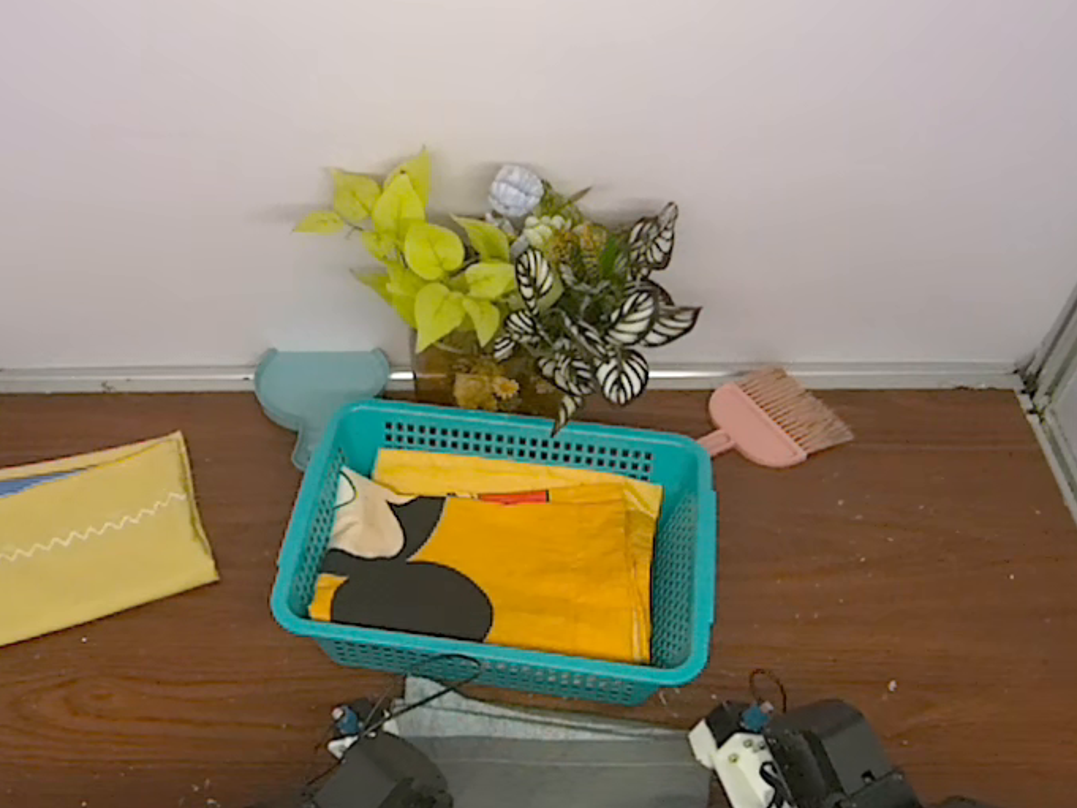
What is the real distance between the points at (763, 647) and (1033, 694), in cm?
22.9
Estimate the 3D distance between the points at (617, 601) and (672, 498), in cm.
12.6
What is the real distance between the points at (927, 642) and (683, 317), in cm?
37.2
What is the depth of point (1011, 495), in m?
1.139
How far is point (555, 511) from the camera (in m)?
1.062
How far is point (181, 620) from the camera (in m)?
1.056
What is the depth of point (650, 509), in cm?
106.5
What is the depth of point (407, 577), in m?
1.023
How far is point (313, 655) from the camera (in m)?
0.991
